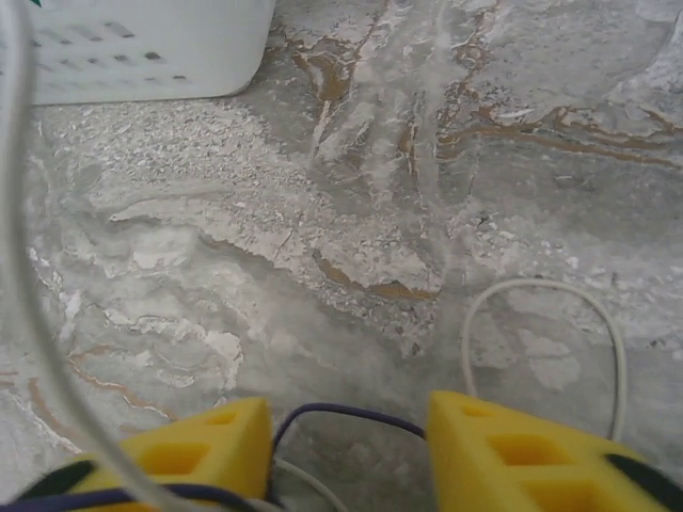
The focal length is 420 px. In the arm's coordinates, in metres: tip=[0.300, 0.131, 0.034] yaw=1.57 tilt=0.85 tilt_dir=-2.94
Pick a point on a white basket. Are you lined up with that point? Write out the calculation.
White basket: pixel (102, 50)
Where the gripper would land if lowered vertically: (364, 415)
Error right in the picture ~ -0.065 m
Error up in the picture ~ 0.100 m
Picture right, in the arm's axes = (cos(yaw), sin(yaw)) = (cos(1.57), sin(1.57)) = (0.001, 1.000)
Picture up, in the arm's axes = (-sin(yaw), cos(yaw)) = (-1.000, 0.001)
Move = error right * picture right + error up * picture up = -0.065 * (0.001, 1.000) + 0.100 * (-1.000, 0.001) = (-0.100, -0.065) m
Goal = tip + move = (0.300, 0.131) + (-0.100, -0.065) = (0.200, 0.066) m
Distance to move = sqrt((-0.100)**2 + (-0.065)**2) = 0.119 m
Lined up (within 0.02 m)? 0.119 >= 0.02, so no
